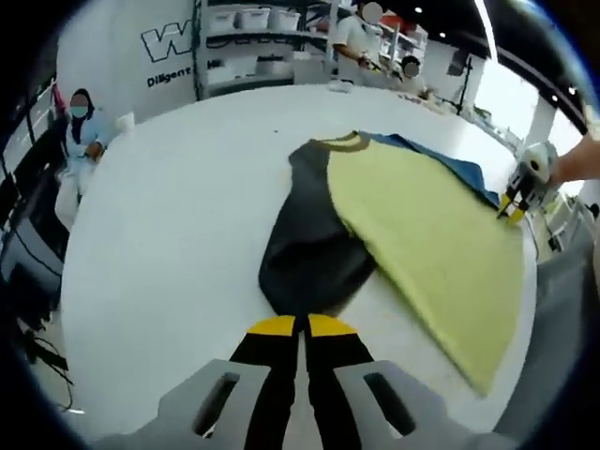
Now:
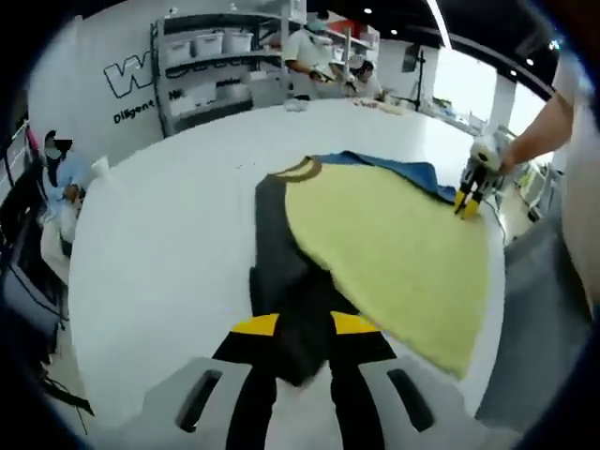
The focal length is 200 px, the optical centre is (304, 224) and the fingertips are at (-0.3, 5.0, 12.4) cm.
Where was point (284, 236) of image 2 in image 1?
[322, 200]
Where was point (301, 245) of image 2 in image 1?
[340, 212]
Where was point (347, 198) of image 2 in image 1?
[394, 179]
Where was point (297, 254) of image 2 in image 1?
[332, 219]
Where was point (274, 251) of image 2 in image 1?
[302, 212]
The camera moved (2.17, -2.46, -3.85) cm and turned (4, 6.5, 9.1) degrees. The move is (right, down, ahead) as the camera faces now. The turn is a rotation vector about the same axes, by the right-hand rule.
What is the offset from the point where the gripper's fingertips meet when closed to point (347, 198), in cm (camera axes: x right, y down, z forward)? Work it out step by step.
Match in image 1: (394, 179)
Lens distortion: too large to triangulate
Estimated depth ~ 34.3 cm
Right of the camera ~ 7.6 cm
Down from the camera ~ -4.7 cm
Offset = (right, down, depth) - fingertips = (7.6, -4.7, 34.3) - (-0.3, 5.0, 12.4) = (7.9, -9.7, 21.9) cm
Is that point where the fingertips would close? no
